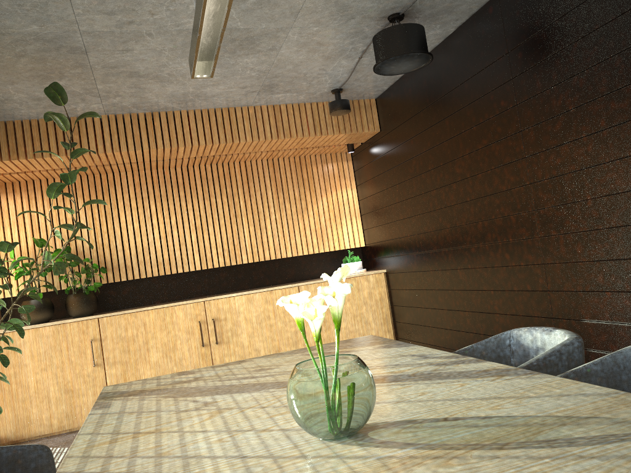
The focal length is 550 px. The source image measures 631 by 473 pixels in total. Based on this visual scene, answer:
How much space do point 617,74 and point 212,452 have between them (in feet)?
11.0

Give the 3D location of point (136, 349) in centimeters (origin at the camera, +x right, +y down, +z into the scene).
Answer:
(-213, 135, 651)

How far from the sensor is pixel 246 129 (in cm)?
658

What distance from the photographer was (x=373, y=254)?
7.82 meters

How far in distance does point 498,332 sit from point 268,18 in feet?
11.4

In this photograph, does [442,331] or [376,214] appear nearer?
[442,331]

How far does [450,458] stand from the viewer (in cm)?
145

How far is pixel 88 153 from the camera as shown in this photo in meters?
6.06

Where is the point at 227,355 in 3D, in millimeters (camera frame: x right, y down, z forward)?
(-1100, 1483, 6797)

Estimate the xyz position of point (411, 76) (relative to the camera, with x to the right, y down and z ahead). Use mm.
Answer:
(1076, -1784, 6095)

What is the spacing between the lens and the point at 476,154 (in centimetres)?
512

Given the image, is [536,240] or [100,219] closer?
[536,240]

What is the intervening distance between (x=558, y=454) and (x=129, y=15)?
3948 millimetres

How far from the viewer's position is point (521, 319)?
4.79m

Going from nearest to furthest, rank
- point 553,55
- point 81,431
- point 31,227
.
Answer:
point 81,431 → point 553,55 → point 31,227

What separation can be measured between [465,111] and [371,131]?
1.97 m

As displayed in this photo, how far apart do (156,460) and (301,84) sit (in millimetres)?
4959

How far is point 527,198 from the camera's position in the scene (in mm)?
4502

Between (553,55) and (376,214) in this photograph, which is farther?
(376,214)

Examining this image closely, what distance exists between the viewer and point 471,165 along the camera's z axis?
5.22m

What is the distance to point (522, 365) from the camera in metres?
2.67

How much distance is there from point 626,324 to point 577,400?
2308 mm

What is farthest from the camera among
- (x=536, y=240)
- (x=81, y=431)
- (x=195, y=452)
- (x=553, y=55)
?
(x=536, y=240)
